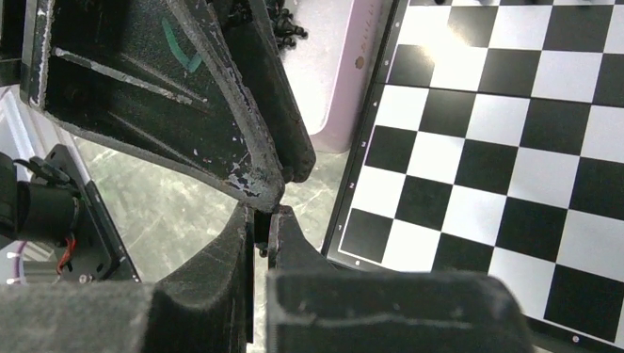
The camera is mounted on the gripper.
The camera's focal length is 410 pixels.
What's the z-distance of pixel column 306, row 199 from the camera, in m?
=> 0.334 m
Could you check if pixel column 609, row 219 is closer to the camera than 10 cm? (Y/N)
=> N
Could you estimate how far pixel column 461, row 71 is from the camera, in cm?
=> 28.4 cm
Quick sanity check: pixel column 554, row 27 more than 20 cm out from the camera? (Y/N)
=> Y
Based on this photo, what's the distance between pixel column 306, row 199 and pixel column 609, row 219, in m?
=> 0.196 m
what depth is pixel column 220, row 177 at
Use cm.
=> 13.1 cm
